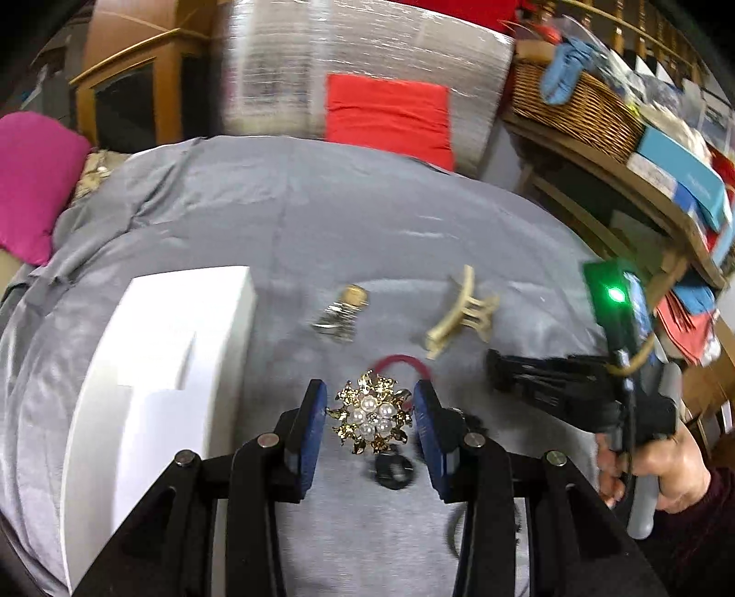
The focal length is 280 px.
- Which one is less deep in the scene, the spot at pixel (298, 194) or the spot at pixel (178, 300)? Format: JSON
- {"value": "spot at pixel (178, 300)"}
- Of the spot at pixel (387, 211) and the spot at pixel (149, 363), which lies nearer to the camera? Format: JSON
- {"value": "spot at pixel (149, 363)"}
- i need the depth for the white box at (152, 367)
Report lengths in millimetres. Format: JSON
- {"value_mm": 199}
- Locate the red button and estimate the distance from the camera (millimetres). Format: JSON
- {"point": null, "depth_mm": null}
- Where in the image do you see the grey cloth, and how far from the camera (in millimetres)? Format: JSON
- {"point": [367, 220], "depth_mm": 429}
